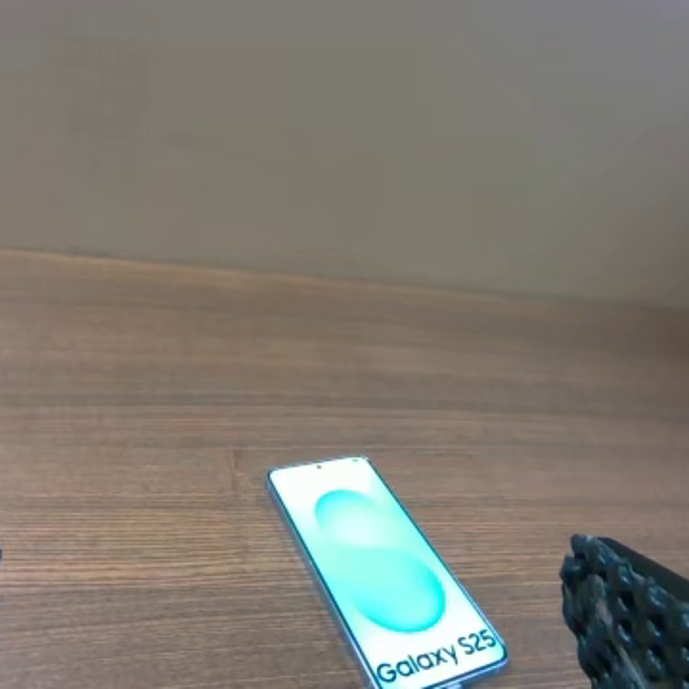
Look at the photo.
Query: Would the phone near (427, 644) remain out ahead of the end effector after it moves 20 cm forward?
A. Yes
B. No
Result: B.
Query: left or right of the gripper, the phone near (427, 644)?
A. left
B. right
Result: B.
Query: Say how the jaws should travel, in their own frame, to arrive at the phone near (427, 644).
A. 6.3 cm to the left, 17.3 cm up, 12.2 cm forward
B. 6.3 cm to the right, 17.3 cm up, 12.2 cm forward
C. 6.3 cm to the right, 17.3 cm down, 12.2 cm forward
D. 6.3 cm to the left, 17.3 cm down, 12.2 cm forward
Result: C.
